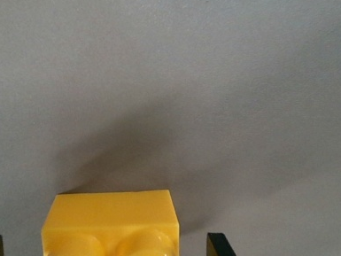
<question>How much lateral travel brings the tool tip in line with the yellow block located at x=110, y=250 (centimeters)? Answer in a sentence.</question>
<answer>Centering the tool tip on the yellow block located at x=110, y=250 calls for a sideways translation of 0.2 centimetres right.</answer>
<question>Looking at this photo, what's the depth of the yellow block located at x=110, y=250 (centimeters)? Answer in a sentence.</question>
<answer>The distance from the camera to the yellow block located at x=110, y=250 is 15.5 centimetres.</answer>
